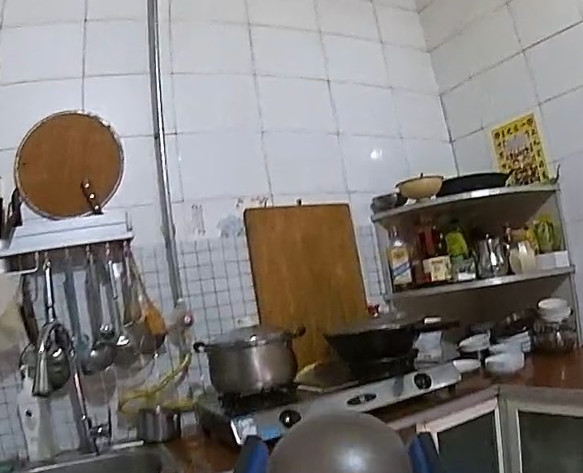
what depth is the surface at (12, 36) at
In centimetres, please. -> 153.3 centimetres.
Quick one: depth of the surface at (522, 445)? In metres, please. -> 1.293 metres.
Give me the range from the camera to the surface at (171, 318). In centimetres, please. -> 153.9 centimetres.
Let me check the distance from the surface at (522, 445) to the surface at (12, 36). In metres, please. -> 2.216 metres.
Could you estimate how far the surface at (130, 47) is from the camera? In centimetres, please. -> 171.4 centimetres.
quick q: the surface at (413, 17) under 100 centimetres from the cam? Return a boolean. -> False
